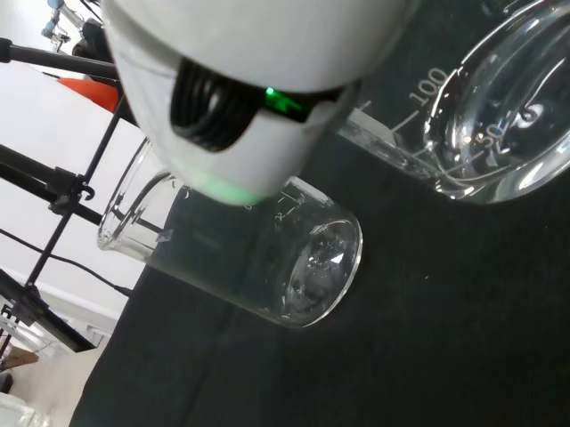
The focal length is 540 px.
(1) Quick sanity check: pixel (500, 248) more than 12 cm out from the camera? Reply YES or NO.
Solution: YES.
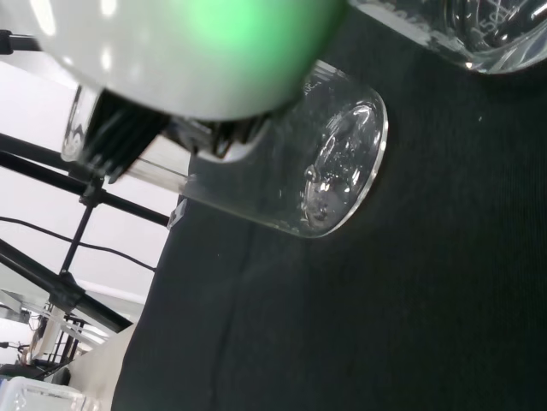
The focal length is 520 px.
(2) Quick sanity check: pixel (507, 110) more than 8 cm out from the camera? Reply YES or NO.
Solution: YES.
